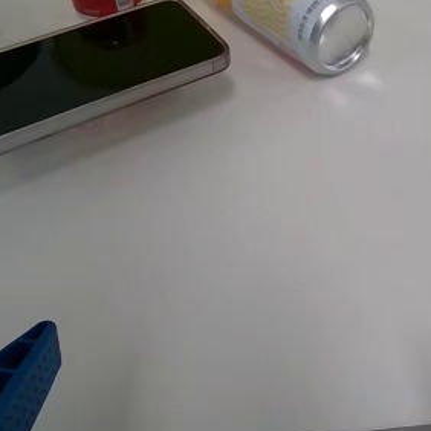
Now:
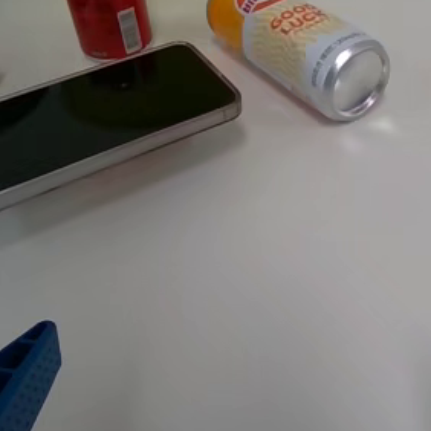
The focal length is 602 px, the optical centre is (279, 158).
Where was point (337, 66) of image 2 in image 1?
[322, 20]
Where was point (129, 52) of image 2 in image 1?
[120, 9]
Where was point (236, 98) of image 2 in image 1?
[224, 51]
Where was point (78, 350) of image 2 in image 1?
[74, 284]
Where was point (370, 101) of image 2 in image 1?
[355, 56]
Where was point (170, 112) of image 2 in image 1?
[160, 63]
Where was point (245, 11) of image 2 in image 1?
out of view
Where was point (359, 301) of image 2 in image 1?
[340, 240]
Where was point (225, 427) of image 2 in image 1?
[212, 351]
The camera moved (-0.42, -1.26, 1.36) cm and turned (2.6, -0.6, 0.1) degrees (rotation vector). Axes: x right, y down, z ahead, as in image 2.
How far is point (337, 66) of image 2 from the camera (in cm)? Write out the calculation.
In image 1: (322, 20)
Lens distortion: small
With the camera's turn undone = (322, 20) rotated by (-2.6, 0.6, -0.1) degrees = (328, 48)
Shift in y = 48 - 66 = -18 px
Pixels from centre = 48 - 158 = -110 px
Depth = (focal length * move down - pixels from centre * move ahead) / shift = (602 * (-1.26) - (-110) * 1.36) / (-18) = (-758.52 - (-149.6)) / (-18) = -608.92 / (-18) = 33.8 cm
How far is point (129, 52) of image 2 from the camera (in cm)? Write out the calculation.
In image 1: (120, 9)
Lens distortion: small
With the camera's turn undone = (120, 9) rotated by (-2.6, 0.6, -0.1) degrees = (128, 38)
Shift in y = 38 - 52 = -14 px
Pixels from centre = 38 - 158 = -120 px
Depth = (focal length * move down - pixels from centre * move ahead) / shift = (602 * (-1.26) - (-120) * 1.36) / (-14) = (-758.52 - (-163.2)) / (-14) = -595.32 / (-14) = 42.5 cm
